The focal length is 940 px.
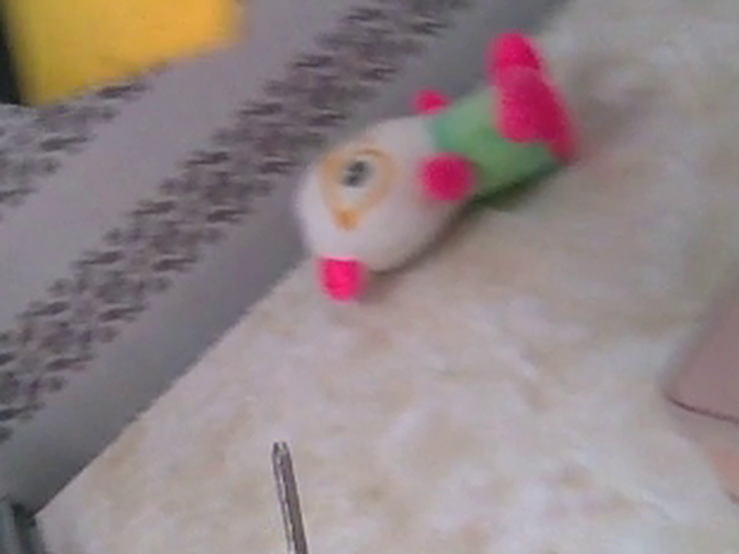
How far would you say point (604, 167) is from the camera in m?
0.600

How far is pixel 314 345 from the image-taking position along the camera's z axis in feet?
2.108

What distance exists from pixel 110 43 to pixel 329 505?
36.5 centimetres

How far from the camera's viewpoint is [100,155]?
72.4 centimetres

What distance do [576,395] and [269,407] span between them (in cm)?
23.0

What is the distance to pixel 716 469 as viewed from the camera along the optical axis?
0.323m

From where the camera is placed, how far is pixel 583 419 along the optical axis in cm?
45.4

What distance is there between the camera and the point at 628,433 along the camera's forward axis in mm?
431

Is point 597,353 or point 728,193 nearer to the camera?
point 597,353

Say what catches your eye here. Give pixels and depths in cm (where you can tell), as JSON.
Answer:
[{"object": "toy", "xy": [428, 181], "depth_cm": 60.1}, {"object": "key", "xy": [293, 540]}]

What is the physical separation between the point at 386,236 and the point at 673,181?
175 millimetres

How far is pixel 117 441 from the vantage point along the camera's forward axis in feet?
2.314

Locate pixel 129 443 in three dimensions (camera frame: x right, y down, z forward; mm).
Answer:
(-183, 127, 696)

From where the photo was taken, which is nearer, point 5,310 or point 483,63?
point 5,310

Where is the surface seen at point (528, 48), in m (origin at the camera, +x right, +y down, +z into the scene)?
(0.105, -0.150, 0.636)

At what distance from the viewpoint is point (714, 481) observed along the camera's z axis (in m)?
0.387

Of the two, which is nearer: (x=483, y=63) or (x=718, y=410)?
(x=718, y=410)

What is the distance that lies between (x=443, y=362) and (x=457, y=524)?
12.2cm
